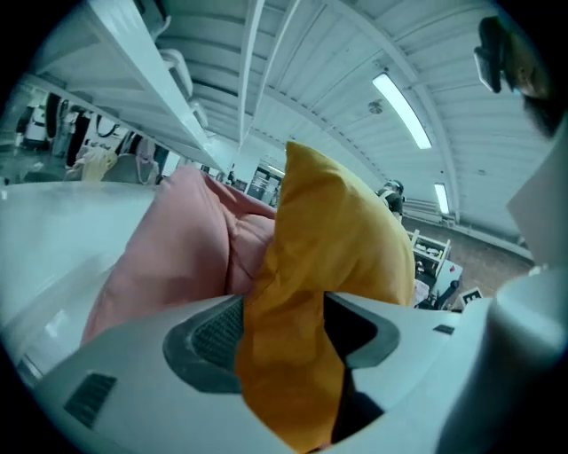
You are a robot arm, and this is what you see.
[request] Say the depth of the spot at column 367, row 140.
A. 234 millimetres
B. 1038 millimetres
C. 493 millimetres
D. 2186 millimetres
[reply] D
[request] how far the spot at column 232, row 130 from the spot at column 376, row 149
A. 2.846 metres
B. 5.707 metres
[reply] A
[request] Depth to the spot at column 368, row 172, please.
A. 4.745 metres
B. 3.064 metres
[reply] B
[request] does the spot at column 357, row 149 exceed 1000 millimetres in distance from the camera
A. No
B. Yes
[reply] B
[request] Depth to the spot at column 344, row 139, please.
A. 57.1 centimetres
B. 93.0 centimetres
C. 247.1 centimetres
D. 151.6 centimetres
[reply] C
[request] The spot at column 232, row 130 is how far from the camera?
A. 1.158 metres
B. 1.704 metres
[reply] A
